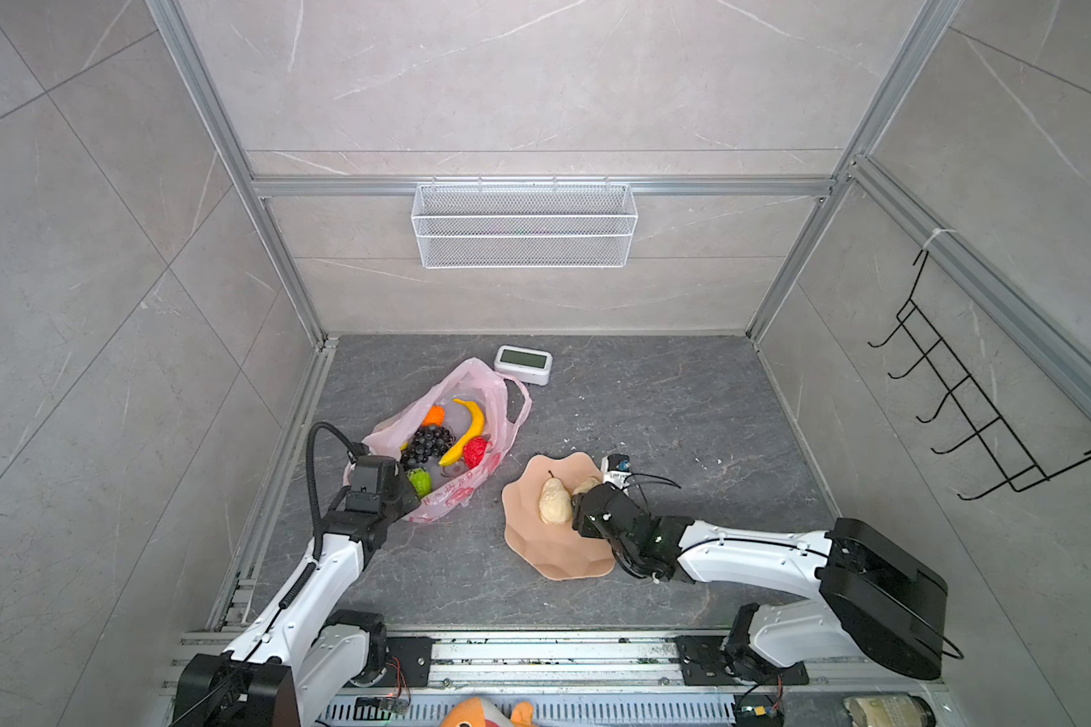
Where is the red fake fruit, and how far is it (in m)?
(472, 449), 0.933 m
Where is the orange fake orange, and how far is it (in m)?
(435, 416), 1.006 m
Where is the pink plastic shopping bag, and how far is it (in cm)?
(502, 404), 94.9 cm
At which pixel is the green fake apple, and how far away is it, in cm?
(422, 480), 89.5 cm
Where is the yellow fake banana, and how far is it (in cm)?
(472, 433), 100.0 cm
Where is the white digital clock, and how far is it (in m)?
(531, 366), 1.101 m
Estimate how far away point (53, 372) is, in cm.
55.9
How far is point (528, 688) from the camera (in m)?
0.734
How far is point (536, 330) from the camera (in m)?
1.270
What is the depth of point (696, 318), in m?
1.243
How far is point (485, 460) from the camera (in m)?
0.889
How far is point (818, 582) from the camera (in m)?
0.458
